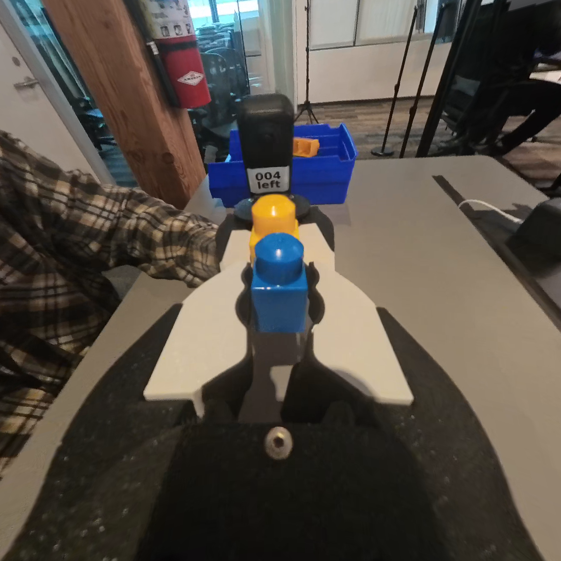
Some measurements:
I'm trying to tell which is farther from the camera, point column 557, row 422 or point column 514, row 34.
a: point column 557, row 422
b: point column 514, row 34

b

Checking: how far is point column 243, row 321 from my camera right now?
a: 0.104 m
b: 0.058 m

a

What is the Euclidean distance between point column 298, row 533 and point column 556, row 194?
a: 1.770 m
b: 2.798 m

b

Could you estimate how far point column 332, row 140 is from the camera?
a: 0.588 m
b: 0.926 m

a

